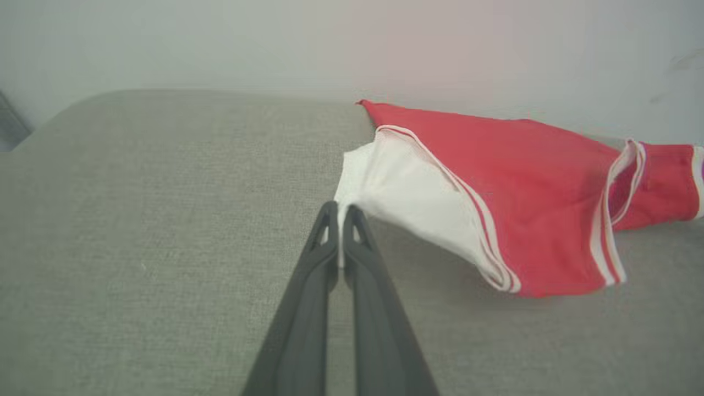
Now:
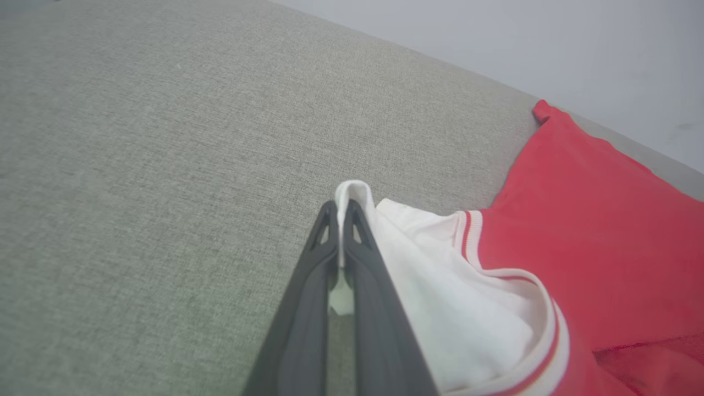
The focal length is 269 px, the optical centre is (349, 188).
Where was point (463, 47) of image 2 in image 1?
[438, 94]
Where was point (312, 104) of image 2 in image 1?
hidden
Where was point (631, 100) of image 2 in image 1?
[616, 105]
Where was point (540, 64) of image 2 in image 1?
[519, 93]
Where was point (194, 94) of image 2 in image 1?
[182, 329]
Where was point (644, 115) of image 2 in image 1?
[631, 116]
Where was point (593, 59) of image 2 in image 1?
[571, 77]
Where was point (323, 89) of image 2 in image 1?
hidden
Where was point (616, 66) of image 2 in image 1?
[595, 79]
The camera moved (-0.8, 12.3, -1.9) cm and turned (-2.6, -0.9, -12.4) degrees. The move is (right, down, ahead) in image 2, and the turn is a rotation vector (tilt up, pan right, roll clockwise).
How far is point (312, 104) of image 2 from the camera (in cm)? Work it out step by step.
Same point in image 1: hidden, so can't triangulate
Estimated depth ≈ 21.3 cm
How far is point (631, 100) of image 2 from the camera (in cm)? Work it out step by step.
Same point in image 1: (616, 105)
Lens distortion: too large to triangulate
Estimated depth ≈ 56.6 cm
